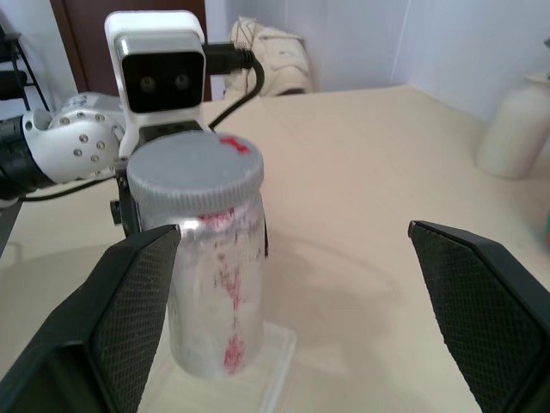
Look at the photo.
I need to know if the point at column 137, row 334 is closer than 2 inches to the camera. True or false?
False
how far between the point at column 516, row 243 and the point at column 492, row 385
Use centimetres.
Roughly 39.0 centimetres
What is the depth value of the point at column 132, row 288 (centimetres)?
Roughly 6.9 centimetres
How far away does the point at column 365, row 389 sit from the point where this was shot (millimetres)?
Roughly 245 millimetres
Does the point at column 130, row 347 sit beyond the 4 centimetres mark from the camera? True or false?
True
